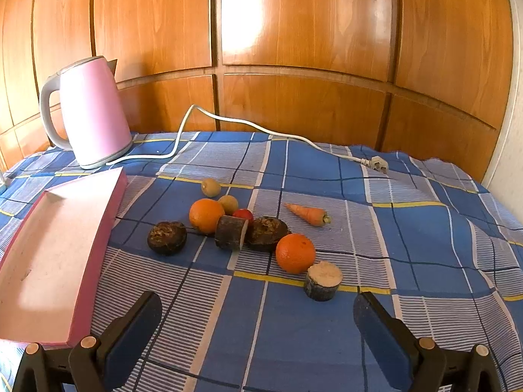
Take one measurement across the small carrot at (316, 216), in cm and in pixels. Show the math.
Real size ~ 4.8 cm
Opposite edges: (292, 213), (330, 219)
Size in the image = sqrt((330 - 292)**2 + (219 - 213)**2) = 38 px
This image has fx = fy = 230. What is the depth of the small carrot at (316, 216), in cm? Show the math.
Distance from the camera = focal length * real size / size in the image = 230 * 4.8 / 38 = 29.1 cm
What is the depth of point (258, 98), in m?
0.46
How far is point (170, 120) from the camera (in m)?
0.52
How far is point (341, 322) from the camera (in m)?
0.18
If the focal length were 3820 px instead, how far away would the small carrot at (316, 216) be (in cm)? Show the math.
Distance from the camera = focal length * real size / size in the image = 3820 * 4.8 / 38 = 482.5 cm
